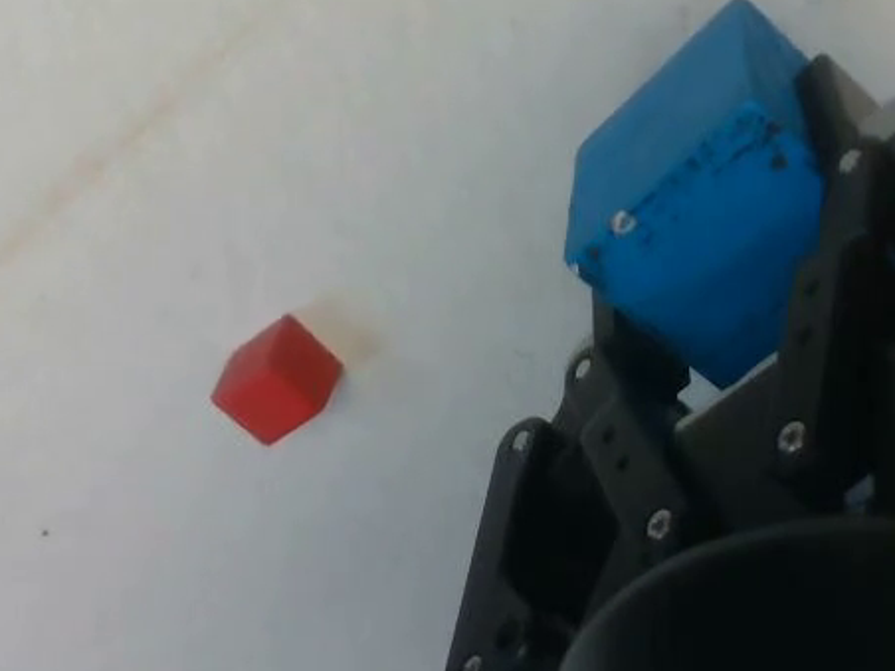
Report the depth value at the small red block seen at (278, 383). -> 41.7 centimetres
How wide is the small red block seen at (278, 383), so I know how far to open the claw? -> 4.0 centimetres
